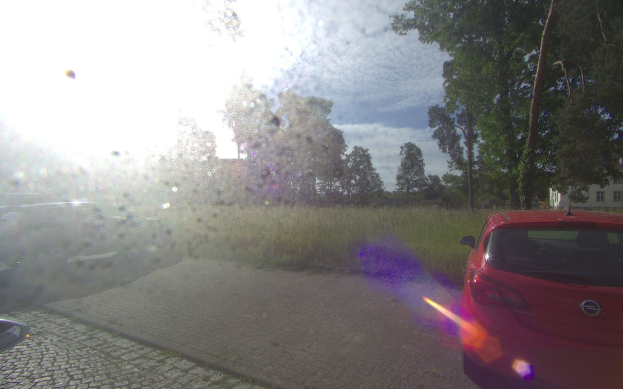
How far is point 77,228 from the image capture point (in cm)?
782

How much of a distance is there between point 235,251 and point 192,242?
75.4 inches

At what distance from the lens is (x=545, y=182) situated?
26.6m

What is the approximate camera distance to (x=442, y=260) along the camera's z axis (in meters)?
6.78

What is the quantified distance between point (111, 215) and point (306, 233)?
245 inches

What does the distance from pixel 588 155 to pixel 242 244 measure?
18.2 meters

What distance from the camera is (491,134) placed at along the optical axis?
84.2 feet

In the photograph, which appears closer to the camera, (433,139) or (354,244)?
(354,244)

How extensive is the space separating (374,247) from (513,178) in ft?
74.4

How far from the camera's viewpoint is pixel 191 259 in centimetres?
887

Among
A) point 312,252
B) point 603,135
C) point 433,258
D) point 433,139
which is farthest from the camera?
point 433,139

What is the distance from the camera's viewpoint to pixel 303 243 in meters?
8.49

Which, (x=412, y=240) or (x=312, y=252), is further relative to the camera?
(x=412, y=240)

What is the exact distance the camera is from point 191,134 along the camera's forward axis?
7533 cm

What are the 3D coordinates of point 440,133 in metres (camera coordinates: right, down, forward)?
(18.03, -9.08, 44.69)

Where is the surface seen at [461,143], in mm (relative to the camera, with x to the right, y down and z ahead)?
(20312, -7401, 43285)

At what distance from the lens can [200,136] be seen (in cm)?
6894

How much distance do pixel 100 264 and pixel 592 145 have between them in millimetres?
22817

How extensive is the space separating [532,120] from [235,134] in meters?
42.2

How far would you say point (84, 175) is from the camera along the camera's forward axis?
68842mm

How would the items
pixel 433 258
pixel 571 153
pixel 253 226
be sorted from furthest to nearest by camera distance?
pixel 571 153 → pixel 253 226 → pixel 433 258

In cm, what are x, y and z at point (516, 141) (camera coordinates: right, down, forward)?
(1631, -450, 2545)

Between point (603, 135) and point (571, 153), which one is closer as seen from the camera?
point (603, 135)
